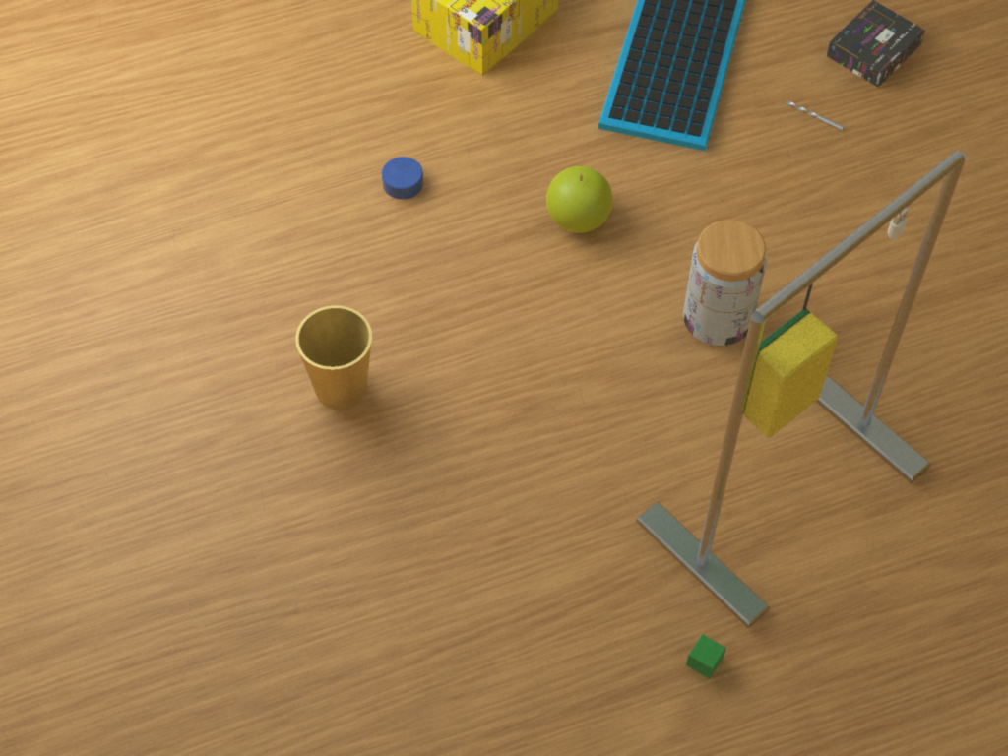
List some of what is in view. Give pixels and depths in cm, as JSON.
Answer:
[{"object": "cup", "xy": [335, 347], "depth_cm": 185.8}, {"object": "box", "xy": [875, 43], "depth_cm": 210.4}]

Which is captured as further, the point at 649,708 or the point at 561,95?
the point at 561,95

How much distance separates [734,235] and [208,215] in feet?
2.002

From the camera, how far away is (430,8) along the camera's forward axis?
2085 mm

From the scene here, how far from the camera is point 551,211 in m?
1.953

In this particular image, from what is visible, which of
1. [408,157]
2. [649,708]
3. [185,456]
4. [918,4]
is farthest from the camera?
[918,4]

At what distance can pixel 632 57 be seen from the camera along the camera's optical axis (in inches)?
82.86

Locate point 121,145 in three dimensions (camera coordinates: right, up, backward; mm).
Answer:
(-451, 275, -2051)

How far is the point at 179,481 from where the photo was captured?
1.813 m

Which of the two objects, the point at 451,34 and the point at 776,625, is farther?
the point at 451,34

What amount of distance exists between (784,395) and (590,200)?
553 millimetres

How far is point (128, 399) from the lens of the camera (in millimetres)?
1866

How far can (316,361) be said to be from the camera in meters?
1.854

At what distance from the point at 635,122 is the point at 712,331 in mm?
314

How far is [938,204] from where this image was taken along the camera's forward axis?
151.7cm

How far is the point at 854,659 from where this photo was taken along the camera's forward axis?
171.1 cm

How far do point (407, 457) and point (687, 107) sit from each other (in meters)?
0.567

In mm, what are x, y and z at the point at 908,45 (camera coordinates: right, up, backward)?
(489, 402, -2103)
